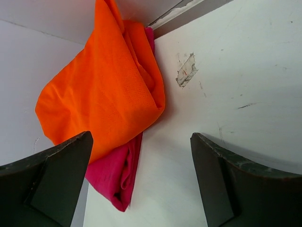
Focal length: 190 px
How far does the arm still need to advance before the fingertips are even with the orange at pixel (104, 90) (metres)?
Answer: 0.070 metres from the fingertips.
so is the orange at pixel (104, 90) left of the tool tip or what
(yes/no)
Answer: Yes.
